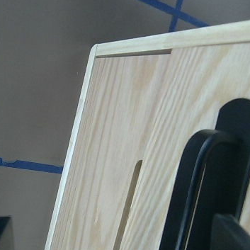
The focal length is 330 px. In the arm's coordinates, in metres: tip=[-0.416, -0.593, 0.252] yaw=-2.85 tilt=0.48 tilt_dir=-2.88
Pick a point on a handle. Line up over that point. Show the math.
Handle: pixel (189, 210)
Where the gripper would land: (4, 139)
Offset right in the picture ≈ 0.043 m
Offset up in the picture ≈ 0.001 m
Picture right, in the arm's axes = (cos(yaw), sin(yaw)) = (cos(-2.85), sin(-2.85)) = (-0.958, -0.287)
Picture up, in the arm's axes = (-sin(yaw), cos(yaw)) = (0.287, -0.958)
Move = offset right × picture right + offset up × picture up = 0.043 × (-0.958, -0.287) + 0.001 × (0.287, -0.958) = (-0.041, -0.013) m
Goal = tip + move = (-0.416, -0.593) + (-0.041, -0.013) = (-0.457, -0.606) m
Length of the move = √((-0.041)² + (-0.013)²) = 0.043 m
Lined up to begin with (within 0.02 m)? 0.043 ≥ 0.02, so no
